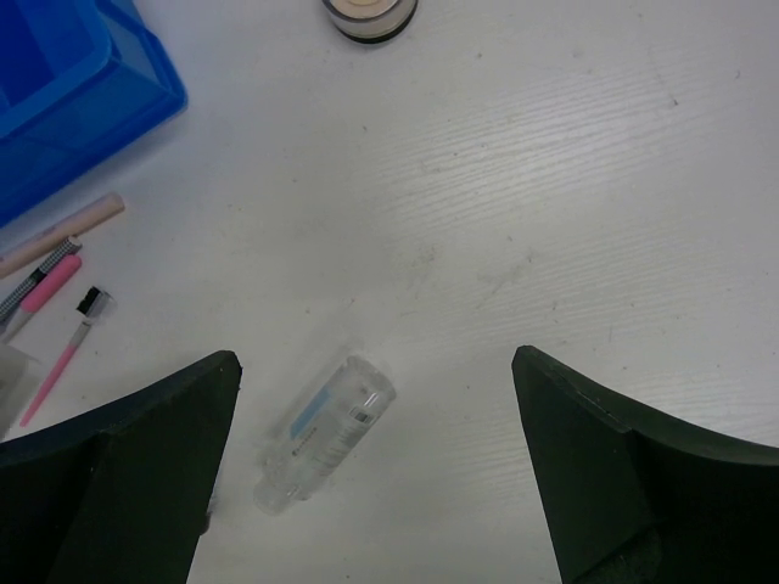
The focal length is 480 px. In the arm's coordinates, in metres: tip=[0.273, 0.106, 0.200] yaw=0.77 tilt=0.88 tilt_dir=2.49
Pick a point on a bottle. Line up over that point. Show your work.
Bottle: at (320, 437)
Where the gripper would land: (432, 321)
Error right in the picture ≈ -0.066 m
Error up in the picture ≈ -0.070 m
Picture right, in the arm's axes = (cos(yaw), sin(yaw)) = (cos(0.77), sin(0.77)) = (0.718, 0.696)
Picture up, in the arm's axes = (-sin(yaw), cos(yaw)) = (-0.696, 0.718)
Move = error right * picture right + error up * picture up = -0.066 * (0.718, 0.696) + (-0.070) * (-0.696, 0.718) = (0.001, -0.096) m
Goal = tip + move = (0.273, 0.106) + (0.001, -0.096) = (0.274, 0.010) m
Distance to move = sqrt(0.001^2 + (-0.096)^2) = 0.096 m
Lined up before moving (within 0.02 m)? 0.096 >= 0.02, so no
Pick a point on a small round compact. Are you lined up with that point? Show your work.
Small round compact: at (366, 21)
Where the gripper would land: (432, 321)
Error right in the picture ≈ -0.033 m
Error up in the picture ≈ 0.188 m
Picture right, in the arm's axes = (cos(yaw), sin(yaw)) = (cos(0.77), sin(0.77)) = (0.718, 0.696)
Picture up, in the arm's axes = (-sin(yaw), cos(yaw)) = (-0.696, 0.718)
Move = error right * picture right + error up * picture up = -0.033 * (0.718, 0.696) + 0.188 * (-0.696, 0.718) = (-0.155, 0.112) m
Goal = tip + move = (0.273, 0.106) + (-0.155, 0.112) = (0.118, 0.218) m
Distance to move = sqrt((-0.155)^2 + 0.112^2) = 0.191 m
Lined up (within 0.02 m)? 0.191 >= 0.02, so no
